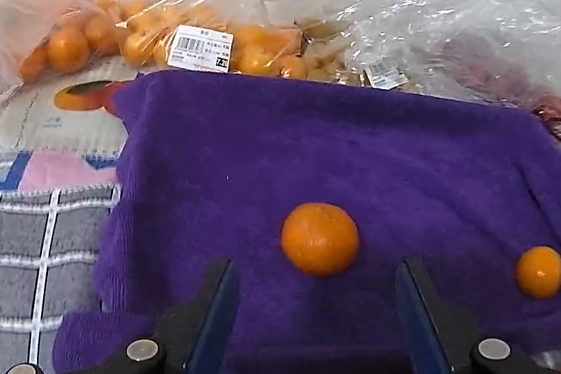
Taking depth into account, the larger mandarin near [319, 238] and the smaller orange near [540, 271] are 147 mm apart.
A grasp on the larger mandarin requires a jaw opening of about 43 mm.
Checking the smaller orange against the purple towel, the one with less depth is the smaller orange.
